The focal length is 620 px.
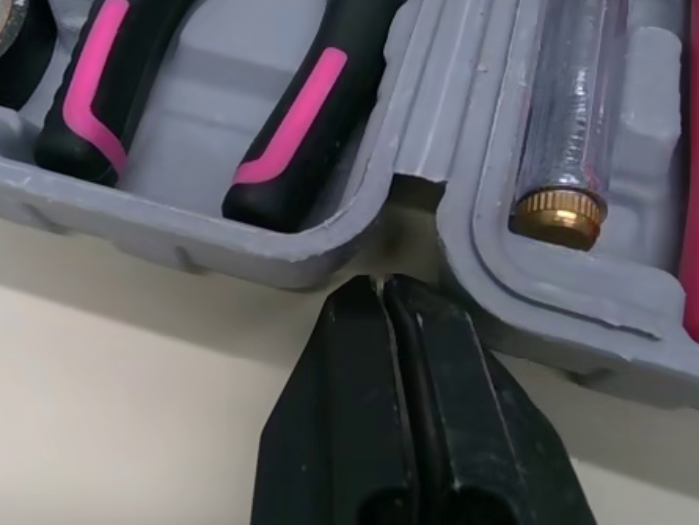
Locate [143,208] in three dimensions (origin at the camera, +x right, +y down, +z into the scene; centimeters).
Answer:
(-2.9, -0.7, 8.4)

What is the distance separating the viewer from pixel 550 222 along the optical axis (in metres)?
0.093

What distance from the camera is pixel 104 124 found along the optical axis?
0.095 metres

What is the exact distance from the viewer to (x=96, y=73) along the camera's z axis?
0.096m

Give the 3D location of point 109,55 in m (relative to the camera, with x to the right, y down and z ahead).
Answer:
(-0.039, -0.034, 0.098)

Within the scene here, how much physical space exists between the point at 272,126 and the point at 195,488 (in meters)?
0.055

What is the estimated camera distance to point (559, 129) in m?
0.100

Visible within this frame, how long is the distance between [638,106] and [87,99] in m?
0.091

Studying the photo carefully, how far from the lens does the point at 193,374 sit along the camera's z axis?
0.096 m

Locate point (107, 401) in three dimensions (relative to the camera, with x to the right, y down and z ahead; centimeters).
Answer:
(-3.7, 2.1, 9.5)

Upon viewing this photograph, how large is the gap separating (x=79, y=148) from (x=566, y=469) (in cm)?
7.9

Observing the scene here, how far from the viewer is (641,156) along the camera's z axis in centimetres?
10.3

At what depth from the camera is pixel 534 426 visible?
0.222 ft

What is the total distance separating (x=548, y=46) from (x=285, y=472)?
0.273ft

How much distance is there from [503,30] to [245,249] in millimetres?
56

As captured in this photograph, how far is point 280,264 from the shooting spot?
0.275 feet

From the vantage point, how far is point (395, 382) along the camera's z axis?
6.9 cm

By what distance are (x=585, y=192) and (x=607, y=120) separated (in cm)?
1.7
